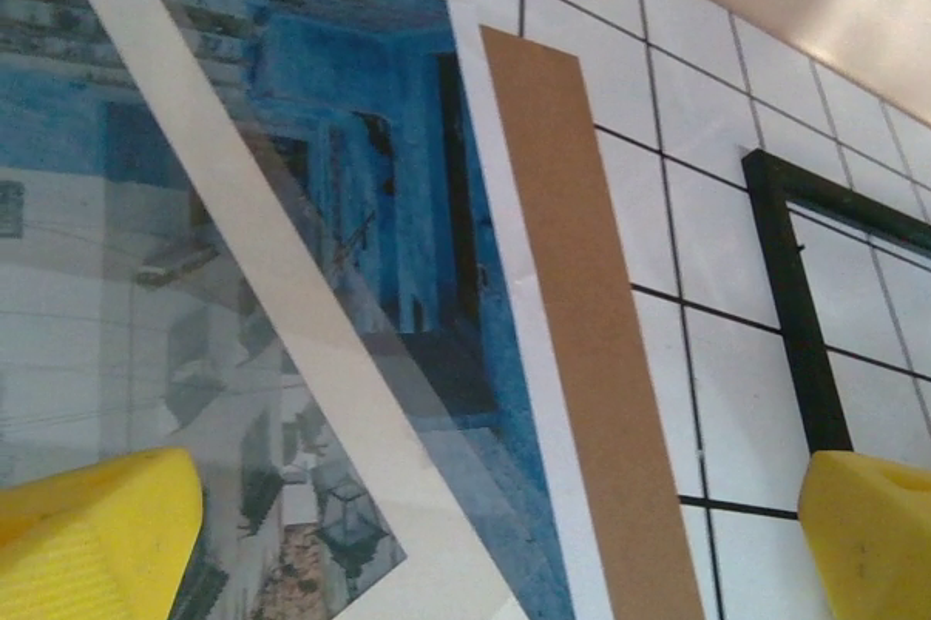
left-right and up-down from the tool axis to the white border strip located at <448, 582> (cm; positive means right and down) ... (-1.6, 11.4)
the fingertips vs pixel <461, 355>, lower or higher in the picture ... lower
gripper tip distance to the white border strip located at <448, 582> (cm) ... 13.1
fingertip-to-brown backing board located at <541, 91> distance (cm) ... 27.7
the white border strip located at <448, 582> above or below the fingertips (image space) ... below
